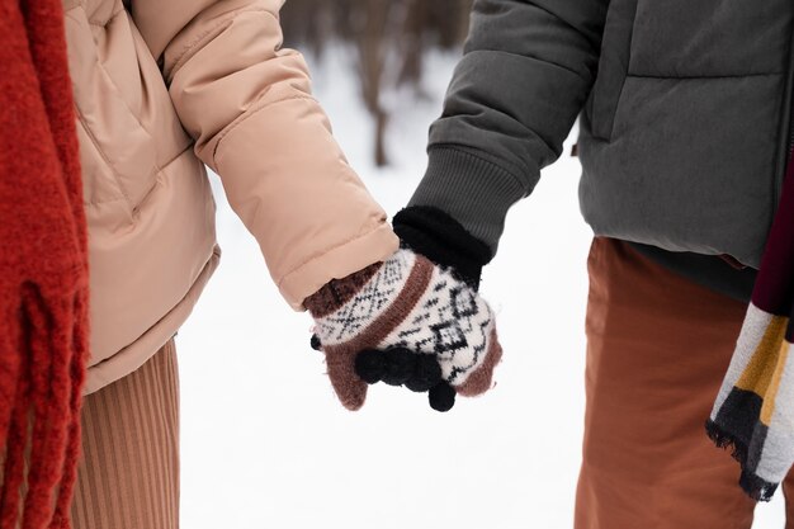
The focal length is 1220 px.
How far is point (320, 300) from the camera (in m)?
1.089
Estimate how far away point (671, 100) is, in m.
1.141
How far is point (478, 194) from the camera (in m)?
1.213
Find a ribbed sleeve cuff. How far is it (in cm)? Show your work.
Position in the image: (469, 192)
Endpoints: (428, 165), (506, 215)
Span in the image = sqrt((506 - 428)^2 + (215 - 165)^2) = 93 px
Physical span ≈ 9.3 cm
Distance from the camera = focal length * physical span / span in the image = 1220 * 9.3 / 93 = 122.0 cm
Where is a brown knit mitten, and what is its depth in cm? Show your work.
Position in the image: (406, 333)
Endpoints: (312, 315), (500, 348)
Span in the image = sqrt((500 - 312)^2 + (348 - 315)^2) = 191 px
Physical span ≈ 17.5 cm
Distance from the camera = focal length * physical span / span in the image = 1220 * 17.5 / 191 = 111.8 cm
